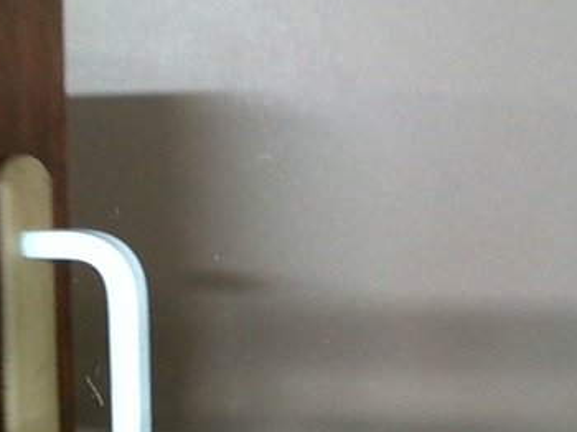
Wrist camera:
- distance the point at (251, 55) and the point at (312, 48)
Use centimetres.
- Approximately 3.0 centimetres.
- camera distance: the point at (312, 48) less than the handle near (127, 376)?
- No
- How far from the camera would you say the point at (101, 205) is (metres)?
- It's 0.328 metres away.
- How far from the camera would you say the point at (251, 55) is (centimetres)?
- Roughly 31.4 centimetres.
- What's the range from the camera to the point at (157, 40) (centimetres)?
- It's roughly 31.9 centimetres from the lens.
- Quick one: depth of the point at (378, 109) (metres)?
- Roughly 0.308 metres from the viewpoint.
